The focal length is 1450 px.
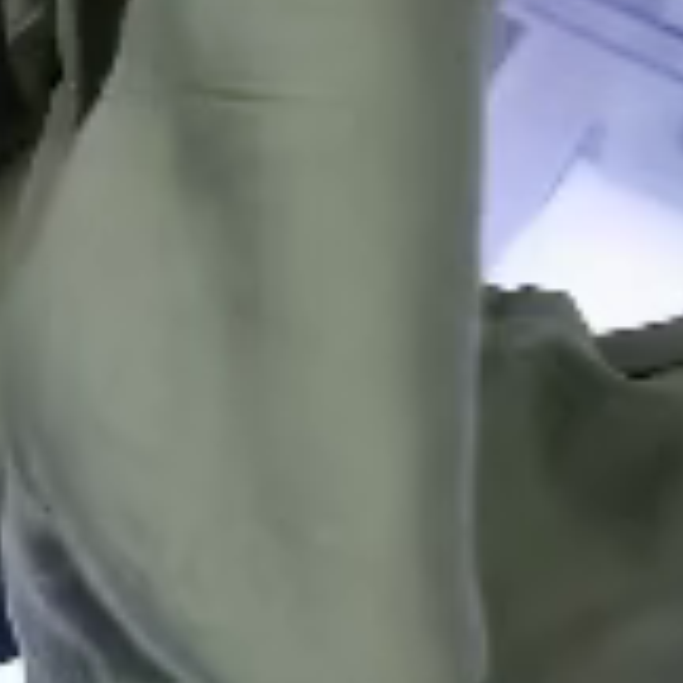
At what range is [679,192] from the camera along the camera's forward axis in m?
0.607

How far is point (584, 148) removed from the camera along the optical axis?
61.6cm

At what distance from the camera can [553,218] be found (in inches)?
23.55

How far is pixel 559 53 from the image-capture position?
2.102 feet

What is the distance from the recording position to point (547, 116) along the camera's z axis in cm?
62.4

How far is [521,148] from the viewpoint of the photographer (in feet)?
2.017

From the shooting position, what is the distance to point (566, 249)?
59.1 centimetres
